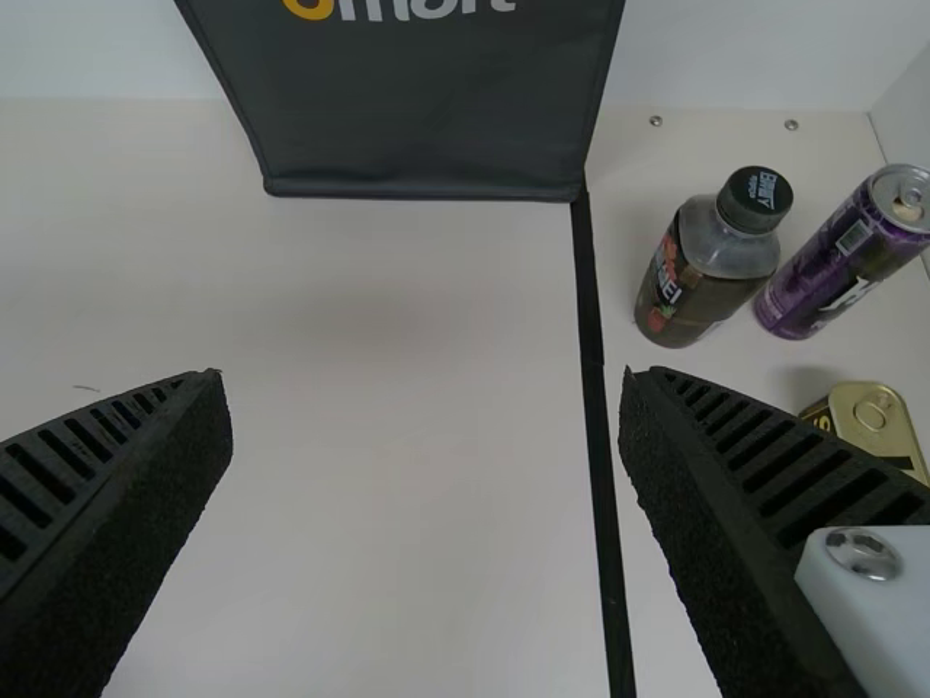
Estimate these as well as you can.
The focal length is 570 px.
- If a cloth is pulled across the picture starting from the left edge, which gets covered first: the bottle at pixel (715, 258) or the purple can at pixel (879, 229)?
- the bottle
- Which of the purple can at pixel (879, 229) or the black strip at pixel (586, 275) does not have the other one to its left, from the camera's view?
- the black strip
